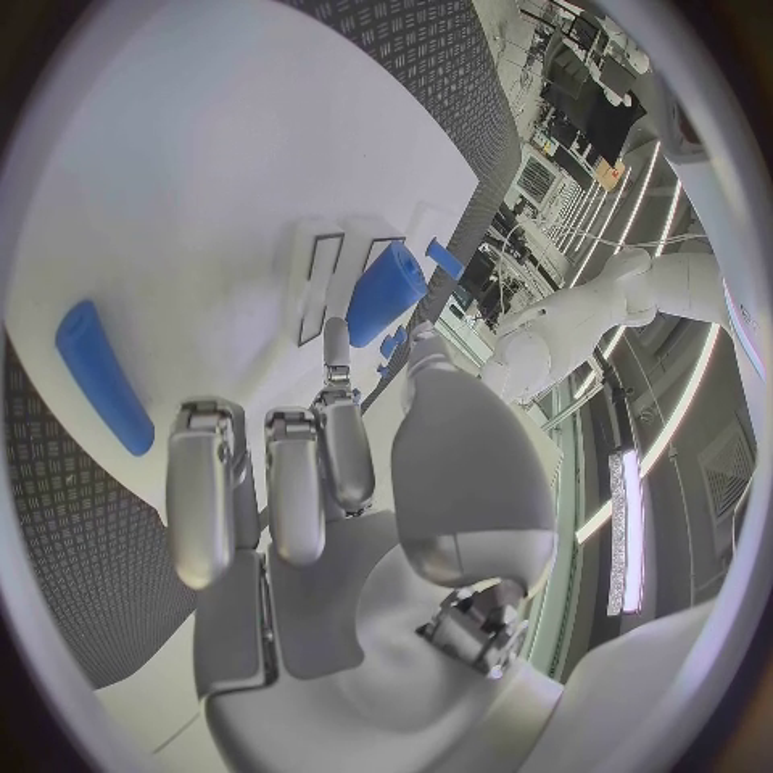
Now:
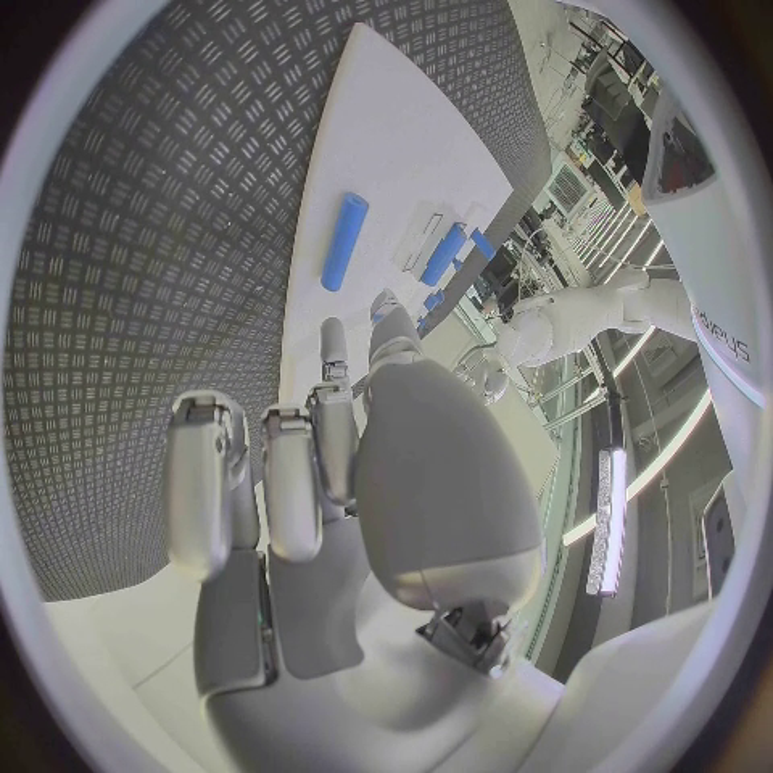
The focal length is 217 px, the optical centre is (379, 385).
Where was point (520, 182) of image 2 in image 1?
[488, 170]
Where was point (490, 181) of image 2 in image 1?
[442, 166]
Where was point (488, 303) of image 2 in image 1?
[470, 310]
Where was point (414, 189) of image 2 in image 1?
[258, 211]
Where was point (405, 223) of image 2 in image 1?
[271, 276]
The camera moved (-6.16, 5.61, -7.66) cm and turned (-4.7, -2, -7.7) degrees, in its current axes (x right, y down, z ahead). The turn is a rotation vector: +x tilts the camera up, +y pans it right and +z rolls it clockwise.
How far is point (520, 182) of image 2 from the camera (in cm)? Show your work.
In image 1: (488, 170)
Lens distortion: too large to triangulate
Depth: about 28.7 cm
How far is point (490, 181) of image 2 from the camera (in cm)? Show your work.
In image 1: (442, 166)
Lens distortion: too large to triangulate
Depth: about 20.1 cm
